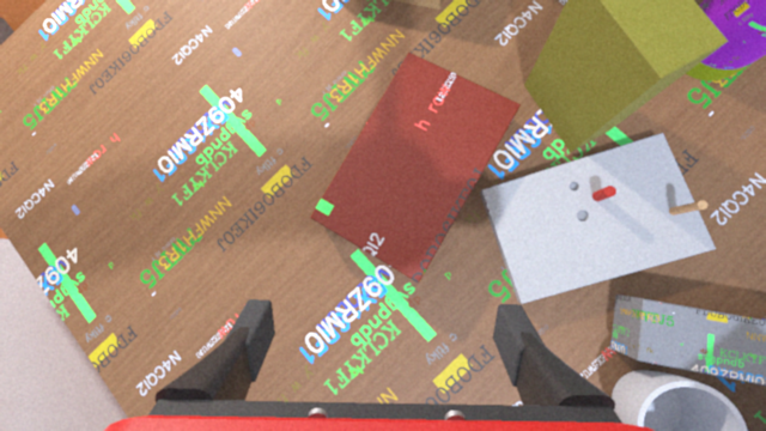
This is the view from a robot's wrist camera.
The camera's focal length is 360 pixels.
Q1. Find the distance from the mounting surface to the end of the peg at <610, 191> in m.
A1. 0.02 m

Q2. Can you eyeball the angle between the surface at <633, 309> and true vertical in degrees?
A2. 0 deg

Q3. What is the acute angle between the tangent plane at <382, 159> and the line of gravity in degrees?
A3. 90 deg

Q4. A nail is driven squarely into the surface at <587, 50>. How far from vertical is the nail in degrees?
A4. 90 deg

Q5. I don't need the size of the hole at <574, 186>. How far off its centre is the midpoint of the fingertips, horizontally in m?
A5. 0.14 m

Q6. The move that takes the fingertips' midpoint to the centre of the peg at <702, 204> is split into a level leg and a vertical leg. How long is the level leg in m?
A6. 0.18 m

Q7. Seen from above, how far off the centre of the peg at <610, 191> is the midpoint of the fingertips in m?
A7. 0.14 m

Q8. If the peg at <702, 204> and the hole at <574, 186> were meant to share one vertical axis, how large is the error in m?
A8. 0.06 m

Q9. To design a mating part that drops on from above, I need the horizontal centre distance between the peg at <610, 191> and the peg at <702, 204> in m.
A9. 0.05 m

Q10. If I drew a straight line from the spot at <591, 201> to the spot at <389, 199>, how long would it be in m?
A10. 0.13 m

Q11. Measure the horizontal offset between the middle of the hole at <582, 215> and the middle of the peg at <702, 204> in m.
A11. 0.05 m

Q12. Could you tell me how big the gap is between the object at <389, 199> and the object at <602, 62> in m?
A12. 0.02 m

